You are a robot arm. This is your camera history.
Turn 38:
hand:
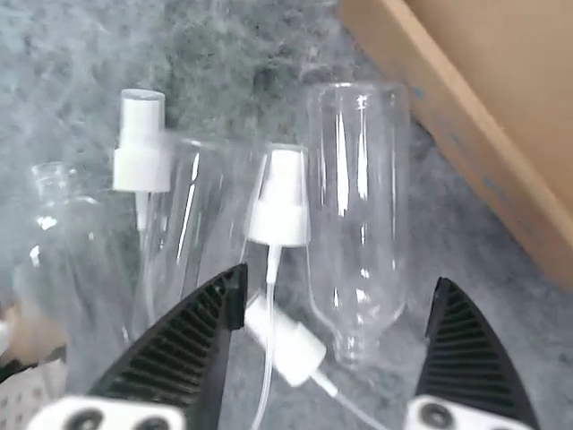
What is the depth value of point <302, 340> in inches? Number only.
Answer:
7.2
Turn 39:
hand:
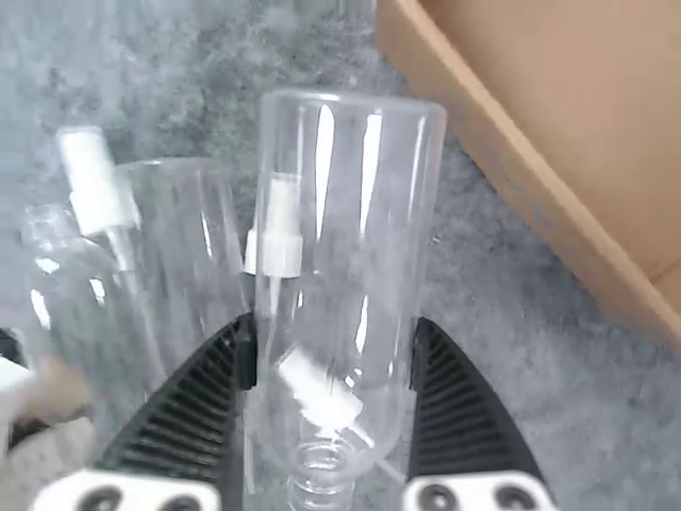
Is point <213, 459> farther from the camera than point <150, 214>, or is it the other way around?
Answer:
point <150, 214>
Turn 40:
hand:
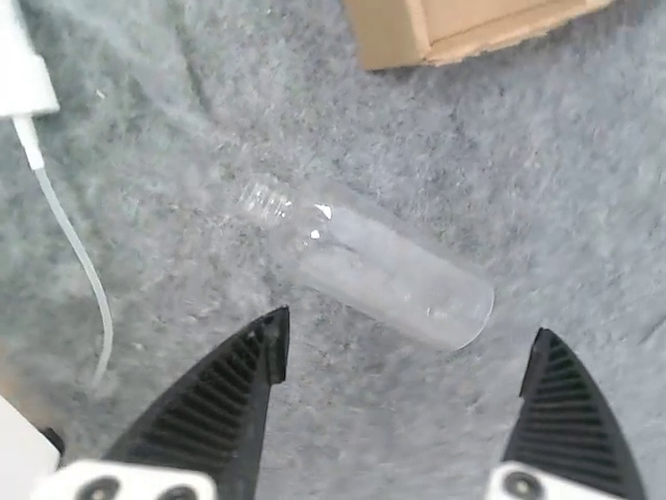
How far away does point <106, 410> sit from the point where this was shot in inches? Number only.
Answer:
7.7
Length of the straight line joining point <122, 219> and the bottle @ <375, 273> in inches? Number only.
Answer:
4.3
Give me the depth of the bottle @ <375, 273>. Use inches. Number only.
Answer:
8.7
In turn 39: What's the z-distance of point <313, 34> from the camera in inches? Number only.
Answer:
8.3
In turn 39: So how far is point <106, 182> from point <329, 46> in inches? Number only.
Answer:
4.5
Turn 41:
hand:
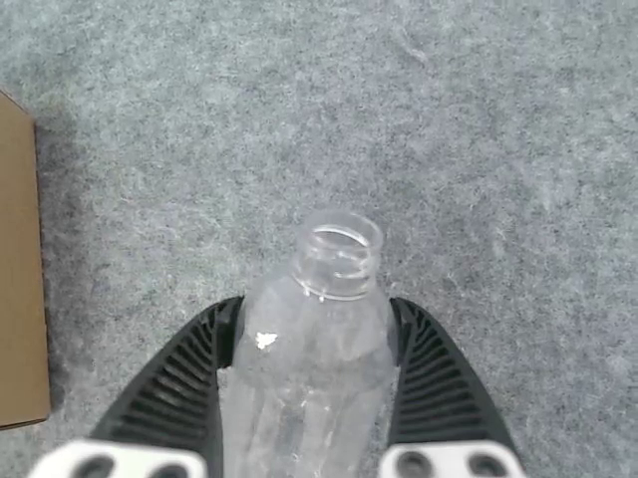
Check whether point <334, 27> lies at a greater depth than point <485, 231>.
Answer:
yes
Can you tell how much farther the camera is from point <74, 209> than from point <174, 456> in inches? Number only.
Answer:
6.2
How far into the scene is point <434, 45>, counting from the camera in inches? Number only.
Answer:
9.8
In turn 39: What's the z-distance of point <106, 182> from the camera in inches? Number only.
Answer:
8.2
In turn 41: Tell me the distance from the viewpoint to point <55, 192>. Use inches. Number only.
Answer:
9.2
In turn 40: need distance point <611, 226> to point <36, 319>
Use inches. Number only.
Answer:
11.1
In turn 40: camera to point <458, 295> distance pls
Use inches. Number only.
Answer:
9.4
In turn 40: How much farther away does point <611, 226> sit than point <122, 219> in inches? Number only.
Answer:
3.2
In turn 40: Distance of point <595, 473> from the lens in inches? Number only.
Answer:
3.0
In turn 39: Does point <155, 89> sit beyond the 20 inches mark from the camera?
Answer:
no
